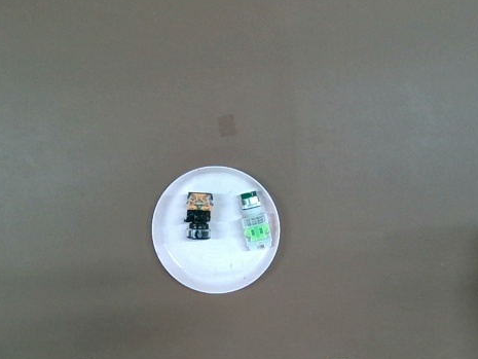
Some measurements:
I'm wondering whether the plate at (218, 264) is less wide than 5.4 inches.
Nope.

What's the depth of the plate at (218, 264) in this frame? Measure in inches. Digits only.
23.4

